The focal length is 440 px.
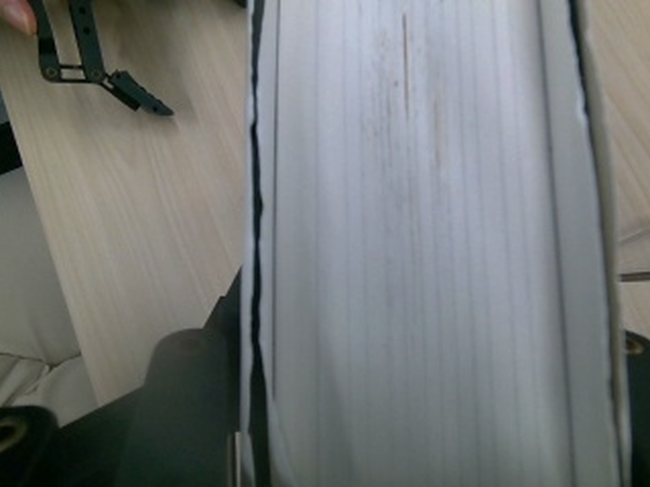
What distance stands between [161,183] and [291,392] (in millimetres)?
259

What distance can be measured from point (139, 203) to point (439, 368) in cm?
27.3

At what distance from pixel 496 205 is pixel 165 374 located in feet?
0.183

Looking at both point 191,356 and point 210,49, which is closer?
point 191,356

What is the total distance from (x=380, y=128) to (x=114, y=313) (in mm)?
268

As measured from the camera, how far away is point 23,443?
57 mm

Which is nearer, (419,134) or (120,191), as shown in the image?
(419,134)

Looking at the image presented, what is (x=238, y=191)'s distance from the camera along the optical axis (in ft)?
0.947

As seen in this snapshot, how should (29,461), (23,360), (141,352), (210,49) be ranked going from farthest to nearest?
(23,360) > (210,49) > (141,352) > (29,461)

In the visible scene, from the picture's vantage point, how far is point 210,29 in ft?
1.017

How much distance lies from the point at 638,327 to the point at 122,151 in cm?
34.1

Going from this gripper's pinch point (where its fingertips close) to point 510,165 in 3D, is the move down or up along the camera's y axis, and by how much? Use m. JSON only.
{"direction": "up", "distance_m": 0.018}

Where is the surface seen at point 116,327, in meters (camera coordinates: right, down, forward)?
(-0.132, 0.053, 0.282)

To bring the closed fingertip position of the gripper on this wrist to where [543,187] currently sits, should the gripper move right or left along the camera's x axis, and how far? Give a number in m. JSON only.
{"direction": "right", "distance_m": 0.019}

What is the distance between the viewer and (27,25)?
221 millimetres

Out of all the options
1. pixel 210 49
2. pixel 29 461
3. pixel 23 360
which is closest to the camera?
pixel 29 461

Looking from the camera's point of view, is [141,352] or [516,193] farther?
[141,352]

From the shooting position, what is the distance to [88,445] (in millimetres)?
62

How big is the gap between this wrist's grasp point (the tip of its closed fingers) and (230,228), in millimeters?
188

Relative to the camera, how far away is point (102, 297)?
0.286m

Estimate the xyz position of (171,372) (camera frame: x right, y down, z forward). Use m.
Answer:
(-0.024, 0.020, 0.069)

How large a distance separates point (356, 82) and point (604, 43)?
0.293 meters

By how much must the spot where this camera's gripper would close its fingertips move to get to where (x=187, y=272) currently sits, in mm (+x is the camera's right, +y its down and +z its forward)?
(-99, 12, 171)

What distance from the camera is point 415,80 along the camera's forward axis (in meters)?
0.065

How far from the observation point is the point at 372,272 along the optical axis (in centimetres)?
6.4

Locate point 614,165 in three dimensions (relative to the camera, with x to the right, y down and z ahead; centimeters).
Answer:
(17.8, -4.8, 26.4)

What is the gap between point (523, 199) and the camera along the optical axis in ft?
0.203
